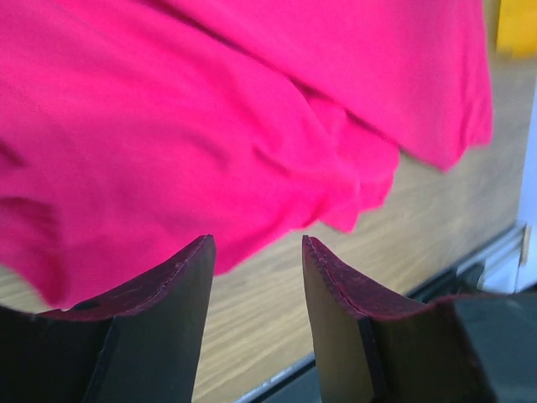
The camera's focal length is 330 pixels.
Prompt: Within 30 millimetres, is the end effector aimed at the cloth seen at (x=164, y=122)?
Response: no

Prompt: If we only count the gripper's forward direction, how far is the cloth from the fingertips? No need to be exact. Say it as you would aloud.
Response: seventy-seven millimetres

